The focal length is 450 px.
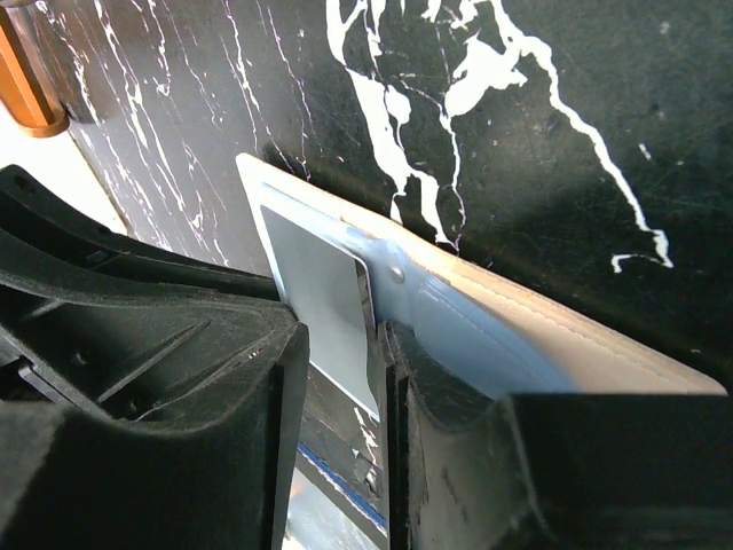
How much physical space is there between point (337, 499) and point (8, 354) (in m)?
0.275

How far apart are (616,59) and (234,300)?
5.82 inches

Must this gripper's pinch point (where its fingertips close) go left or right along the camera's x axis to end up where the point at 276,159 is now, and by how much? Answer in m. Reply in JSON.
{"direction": "left", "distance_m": 0.024}

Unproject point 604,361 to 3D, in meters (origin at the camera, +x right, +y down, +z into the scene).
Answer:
(0.046, 0.016, 0.088)

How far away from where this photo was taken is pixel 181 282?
7.23 inches

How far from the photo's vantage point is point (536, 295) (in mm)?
99

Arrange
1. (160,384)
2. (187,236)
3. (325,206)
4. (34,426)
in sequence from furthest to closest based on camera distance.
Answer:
(187,236)
(160,384)
(325,206)
(34,426)

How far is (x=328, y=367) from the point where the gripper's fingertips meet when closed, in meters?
0.053

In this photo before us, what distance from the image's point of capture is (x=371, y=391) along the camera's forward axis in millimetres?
175

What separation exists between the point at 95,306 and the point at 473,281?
13.4cm

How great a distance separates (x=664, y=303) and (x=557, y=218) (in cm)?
2.4

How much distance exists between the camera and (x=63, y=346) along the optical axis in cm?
15.8

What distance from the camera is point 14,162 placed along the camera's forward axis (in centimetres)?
51.8

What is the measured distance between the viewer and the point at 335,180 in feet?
0.453

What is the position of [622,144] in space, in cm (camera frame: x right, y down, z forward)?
(4.1, -2.1, 7.1)

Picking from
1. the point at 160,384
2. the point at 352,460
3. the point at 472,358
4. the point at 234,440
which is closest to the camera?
the point at 234,440

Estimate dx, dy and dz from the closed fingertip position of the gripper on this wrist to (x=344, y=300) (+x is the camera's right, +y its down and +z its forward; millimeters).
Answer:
(0, -10, 3)

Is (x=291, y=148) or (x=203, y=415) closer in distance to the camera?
(x=203, y=415)

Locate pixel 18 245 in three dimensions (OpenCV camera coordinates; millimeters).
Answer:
(-114, -11, 145)

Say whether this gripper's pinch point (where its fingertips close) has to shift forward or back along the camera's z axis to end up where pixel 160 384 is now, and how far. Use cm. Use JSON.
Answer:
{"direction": "forward", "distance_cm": 3.6}

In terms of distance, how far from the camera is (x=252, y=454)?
0.245 feet

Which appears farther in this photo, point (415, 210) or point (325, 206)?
point (325, 206)

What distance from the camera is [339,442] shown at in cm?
28.1

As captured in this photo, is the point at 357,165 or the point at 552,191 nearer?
the point at 552,191

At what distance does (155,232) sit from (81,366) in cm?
24.4

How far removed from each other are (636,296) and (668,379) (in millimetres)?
16

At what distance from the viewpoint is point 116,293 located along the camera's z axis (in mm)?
156
